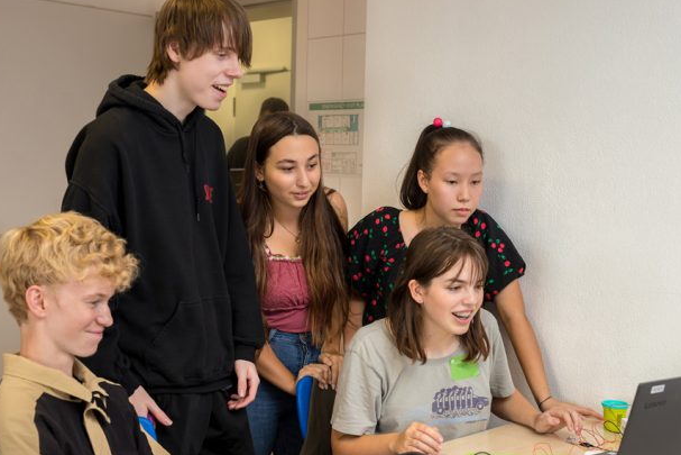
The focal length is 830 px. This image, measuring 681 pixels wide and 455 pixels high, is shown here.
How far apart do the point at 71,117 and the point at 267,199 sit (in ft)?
6.68

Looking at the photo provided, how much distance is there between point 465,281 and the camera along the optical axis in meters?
2.04

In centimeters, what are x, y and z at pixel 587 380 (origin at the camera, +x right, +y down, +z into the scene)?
(70, 43, 236)

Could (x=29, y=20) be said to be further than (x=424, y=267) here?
Yes

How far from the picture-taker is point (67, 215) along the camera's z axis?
1665 millimetres

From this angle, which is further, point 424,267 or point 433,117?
point 433,117

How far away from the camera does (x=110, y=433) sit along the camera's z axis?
1645 millimetres

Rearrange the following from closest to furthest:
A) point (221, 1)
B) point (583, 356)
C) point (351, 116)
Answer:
point (221, 1), point (583, 356), point (351, 116)

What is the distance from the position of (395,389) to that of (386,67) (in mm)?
1196

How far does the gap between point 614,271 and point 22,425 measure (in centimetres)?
156

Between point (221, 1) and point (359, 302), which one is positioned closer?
point (221, 1)

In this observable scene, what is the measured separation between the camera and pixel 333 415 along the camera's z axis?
2056 millimetres

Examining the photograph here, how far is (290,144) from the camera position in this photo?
2.41m

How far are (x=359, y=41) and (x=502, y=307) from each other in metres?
1.74

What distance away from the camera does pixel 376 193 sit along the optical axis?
2886 mm

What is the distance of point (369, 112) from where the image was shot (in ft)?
9.45

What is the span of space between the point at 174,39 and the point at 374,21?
3.53 feet

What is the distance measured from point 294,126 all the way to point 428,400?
883 mm

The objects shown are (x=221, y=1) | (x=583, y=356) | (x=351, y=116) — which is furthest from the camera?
(x=351, y=116)

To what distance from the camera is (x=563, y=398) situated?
2439 millimetres

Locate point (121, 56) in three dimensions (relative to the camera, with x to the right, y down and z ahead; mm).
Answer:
(-1138, -887, 4337)

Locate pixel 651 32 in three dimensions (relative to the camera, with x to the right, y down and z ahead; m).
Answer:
(0.81, -0.51, 2.17)

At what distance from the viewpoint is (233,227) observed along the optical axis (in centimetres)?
218
